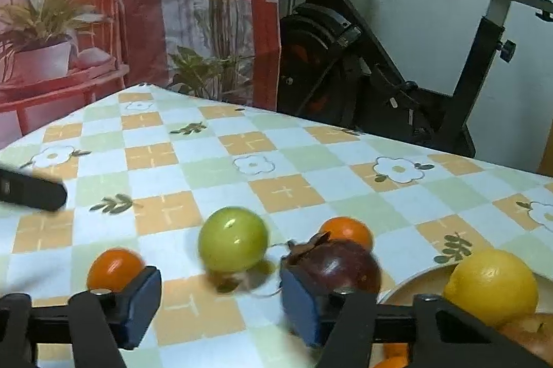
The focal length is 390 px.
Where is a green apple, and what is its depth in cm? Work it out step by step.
Pixel: (235, 234)
Opposite edges: (198, 240), (268, 240)
Apparent size = 268 - 198 = 70 px
Real size ≈ 4.6 cm
Distance from the camera = focal length · real size / apparent size = 390 · 4.6 / 70 = 25.6 cm
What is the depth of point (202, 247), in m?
0.254
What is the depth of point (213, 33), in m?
1.046
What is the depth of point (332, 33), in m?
1.102
